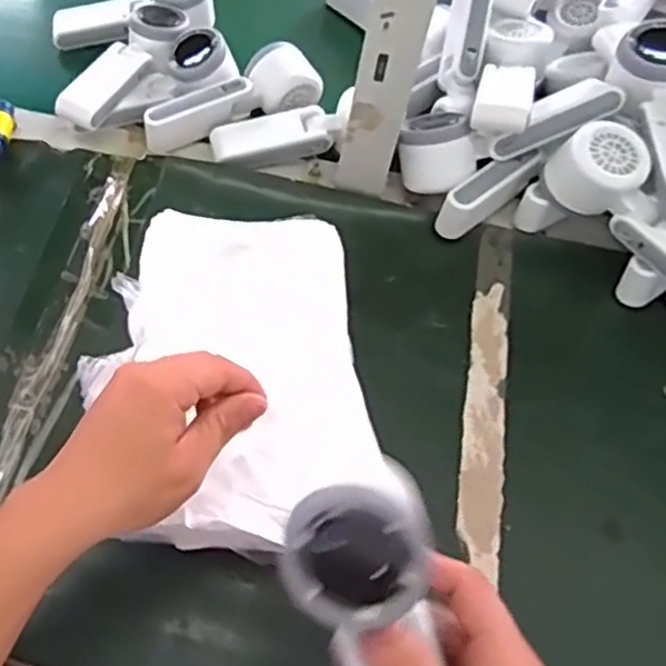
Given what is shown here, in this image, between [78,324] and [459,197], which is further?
[459,197]

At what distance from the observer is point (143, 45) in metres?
0.65

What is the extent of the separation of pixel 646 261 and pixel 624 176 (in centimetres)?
6.5

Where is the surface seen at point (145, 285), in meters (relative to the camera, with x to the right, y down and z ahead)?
(-0.137, -0.035, 0.511)

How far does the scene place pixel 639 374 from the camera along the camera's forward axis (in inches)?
23.74

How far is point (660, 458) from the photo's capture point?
58.5cm

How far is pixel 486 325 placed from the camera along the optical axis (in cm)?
59.7

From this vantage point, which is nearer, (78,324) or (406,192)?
(78,324)

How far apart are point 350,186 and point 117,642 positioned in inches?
15.74

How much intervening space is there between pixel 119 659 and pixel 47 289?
278 mm

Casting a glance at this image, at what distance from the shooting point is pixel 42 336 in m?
0.54

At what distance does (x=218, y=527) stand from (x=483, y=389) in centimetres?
22.1

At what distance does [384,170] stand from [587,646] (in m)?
0.35

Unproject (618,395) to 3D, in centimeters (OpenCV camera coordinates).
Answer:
(19.7, 4.1, 59.4)

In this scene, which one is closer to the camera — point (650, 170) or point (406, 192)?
point (650, 170)

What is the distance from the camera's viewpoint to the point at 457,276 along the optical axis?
24.27 inches

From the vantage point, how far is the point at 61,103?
601 millimetres

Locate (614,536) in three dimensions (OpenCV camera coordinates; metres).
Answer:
(0.170, 0.126, 0.532)

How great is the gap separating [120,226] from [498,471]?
1.110 feet

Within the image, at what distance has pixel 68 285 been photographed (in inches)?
22.12

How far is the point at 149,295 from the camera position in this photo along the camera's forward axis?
51.0 cm
